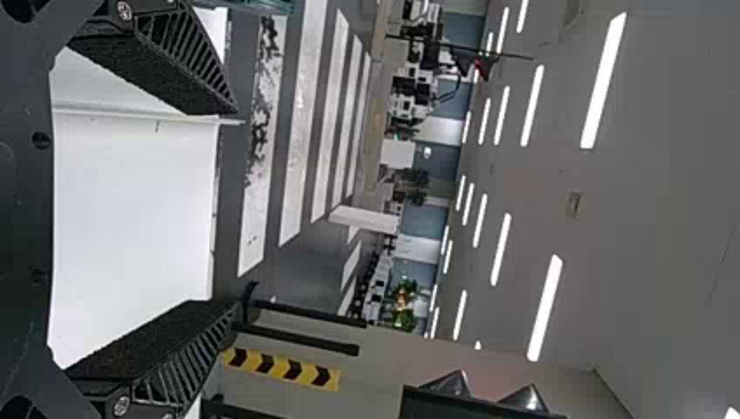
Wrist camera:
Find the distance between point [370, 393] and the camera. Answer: roughly 7.8 ft
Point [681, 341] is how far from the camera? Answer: roughly 7.0 ft
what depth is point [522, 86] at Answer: roughly 22.3 ft
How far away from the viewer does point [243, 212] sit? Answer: roughly 8.0 ft
